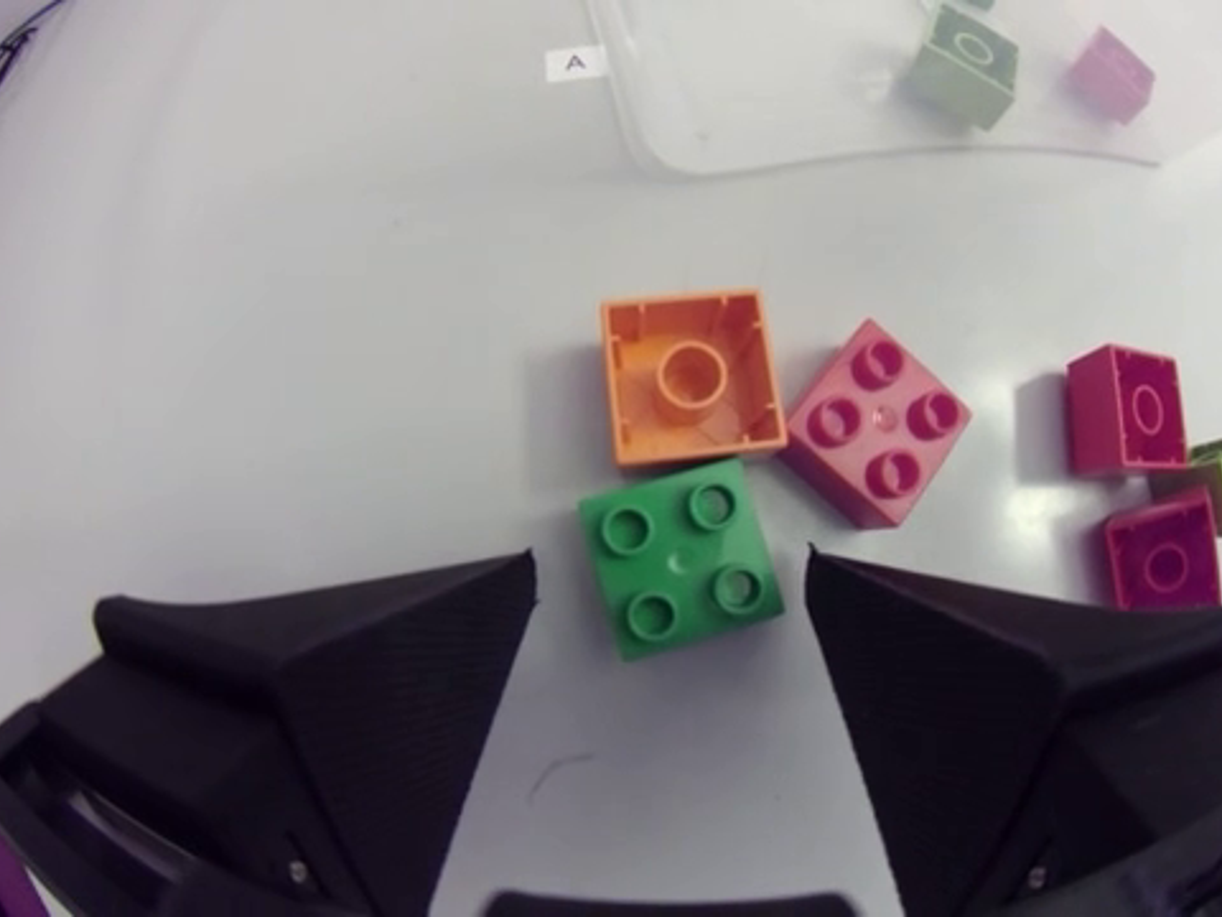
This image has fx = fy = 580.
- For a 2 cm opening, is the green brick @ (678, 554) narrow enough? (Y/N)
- N
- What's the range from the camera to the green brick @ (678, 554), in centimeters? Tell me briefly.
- 10.2 cm from the camera.
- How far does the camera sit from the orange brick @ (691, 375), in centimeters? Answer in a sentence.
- Its depth is about 11.2 cm.
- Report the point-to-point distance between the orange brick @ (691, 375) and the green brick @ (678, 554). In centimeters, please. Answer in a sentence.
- The distance is about 3.4 cm.
